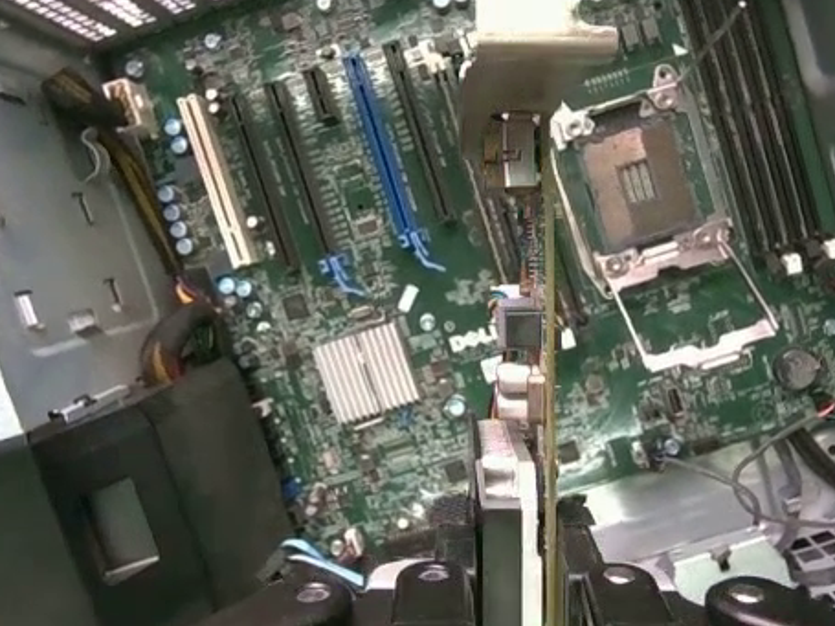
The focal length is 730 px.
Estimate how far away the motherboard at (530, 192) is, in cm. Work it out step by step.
Actual size ~ 30.5 cm
Edges: (216, 289), (804, 109)
Size in pixels = sqrt((804 - 216)**2 + (289 - 109)**2) = 615 px
Distance from the camera = focal length * actual size / size in pixels = 730 * 30.5 / 615 = 36.2 cm
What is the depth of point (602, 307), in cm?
36.5
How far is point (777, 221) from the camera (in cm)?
35.7
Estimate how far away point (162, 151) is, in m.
0.36
